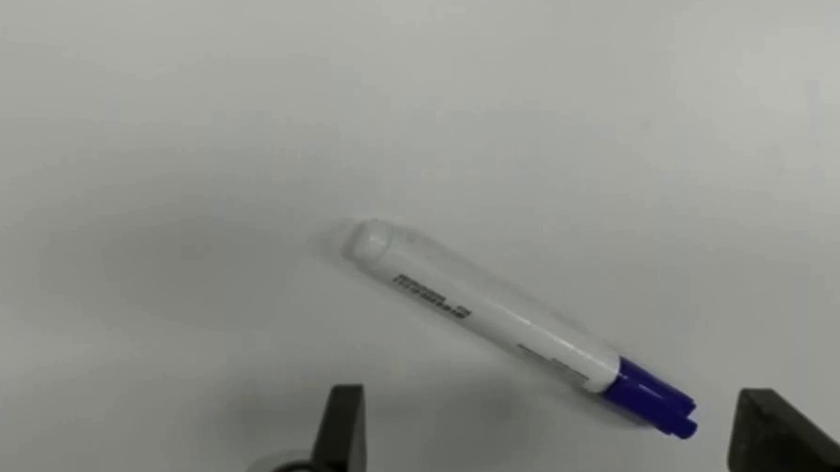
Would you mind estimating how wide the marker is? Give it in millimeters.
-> 18 mm
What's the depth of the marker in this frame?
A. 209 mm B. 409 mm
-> A
